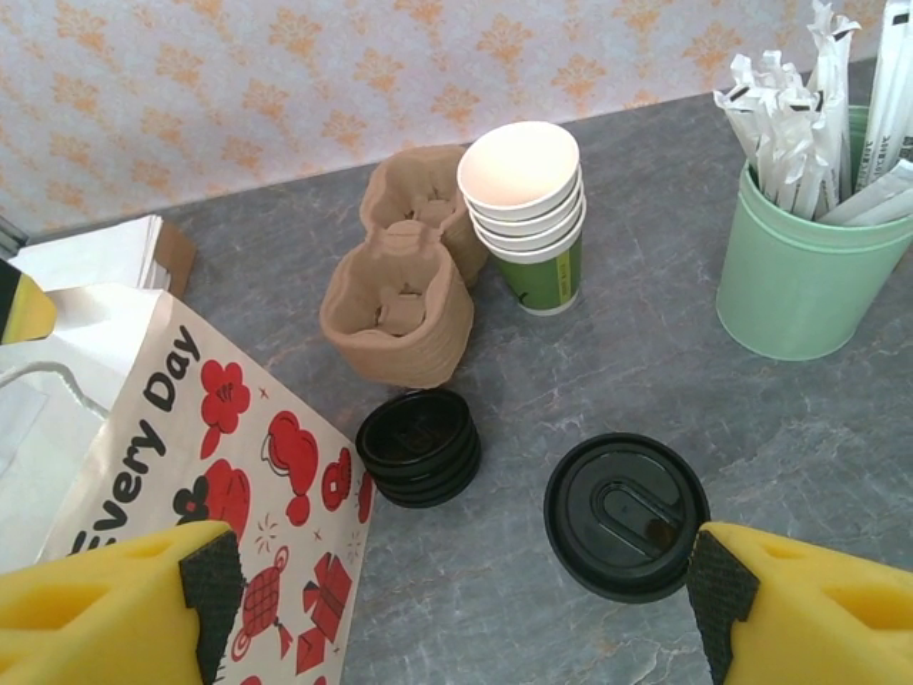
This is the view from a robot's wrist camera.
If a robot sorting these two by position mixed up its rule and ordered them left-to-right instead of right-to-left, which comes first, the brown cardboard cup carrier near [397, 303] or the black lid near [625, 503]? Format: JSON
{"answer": "the brown cardboard cup carrier"}

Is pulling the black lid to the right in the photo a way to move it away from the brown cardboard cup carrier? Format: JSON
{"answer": "yes"}

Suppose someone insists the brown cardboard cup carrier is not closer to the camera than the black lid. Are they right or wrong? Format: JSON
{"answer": "right"}

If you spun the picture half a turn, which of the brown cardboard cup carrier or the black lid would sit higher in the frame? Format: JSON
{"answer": "the black lid"}

